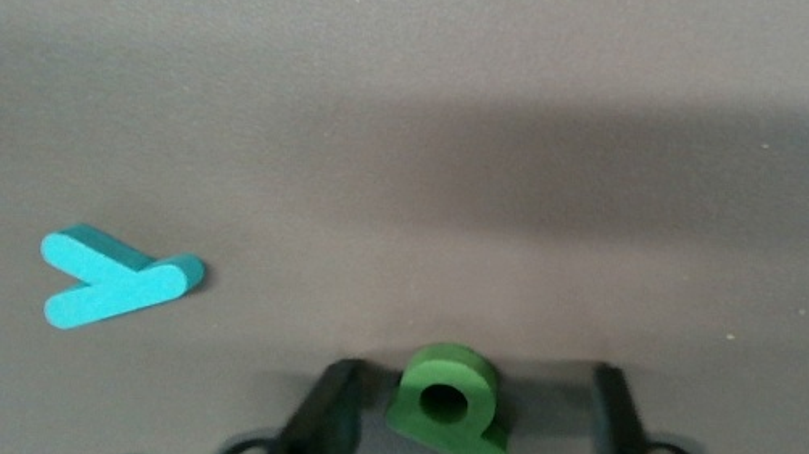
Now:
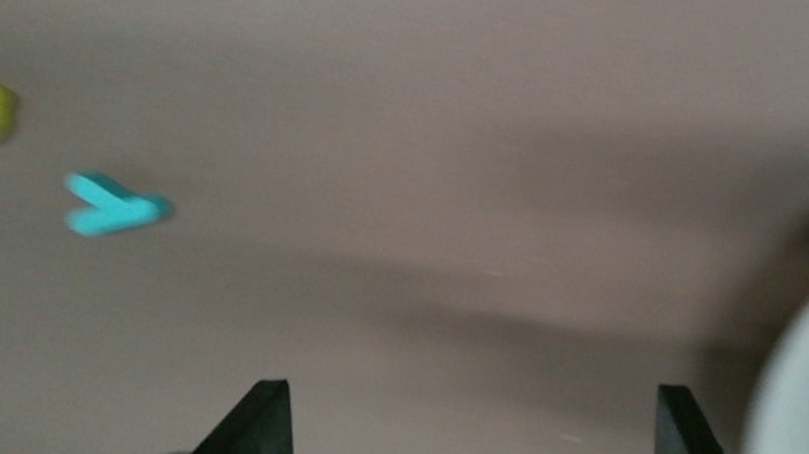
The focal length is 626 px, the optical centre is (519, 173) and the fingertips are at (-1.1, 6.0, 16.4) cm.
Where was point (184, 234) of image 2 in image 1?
[234, 311]
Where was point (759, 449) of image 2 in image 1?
out of view
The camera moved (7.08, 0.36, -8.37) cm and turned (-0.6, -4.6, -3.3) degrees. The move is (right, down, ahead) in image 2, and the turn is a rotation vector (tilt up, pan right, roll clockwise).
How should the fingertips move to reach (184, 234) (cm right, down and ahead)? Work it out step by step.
In image 1: (234, 311)
Lens distortion: small
With the camera's turn undone = (234, 311) rotated by (0.6, 4.6, 3.3) degrees = (286, 285)
Parallax in x = 286 - 184 = 102 px
Pixels from centre = 286 - 519 = -233 px
Depth = (focal length · move right - pixels from centre · move ahead) / parallax = (626 · 7.08 - (-233) · (-8.37)) / 102 = (4432.08 - 1950.21) / 102 = 2481.87 / 102 = 24.3 cm
Right of the camera = (x - centre x) · depth / focal length = (184 - 519) · 24.3 / 626 = -13.0 cm
Down from the camera = (y - centre y) · depth / focal length = (234 - 173) · 24.3 / 626 = 2.4 cm
From the fingertips = (right, down, depth) - fingertips = (-13.0, 2.4, 24.3) - (-1.1, 6.0, 16.4) = (-11.9, -3.6, 7.9) cm
Between the fingers? no
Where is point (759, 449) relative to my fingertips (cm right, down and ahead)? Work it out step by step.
In image 1: out of view, so can't triangulate
Estimated depth ≈ 21.3 cm
Right of the camera ≈ 8.3 cm
Down from the camera ≈ 9.5 cm
From the fingertips = (right, down, depth) - fingertips = (8.3, 9.5, 21.3) - (-1.1, 6.0, 16.4) = (9.4, 3.5, 4.9) cm
Between the fingers? no
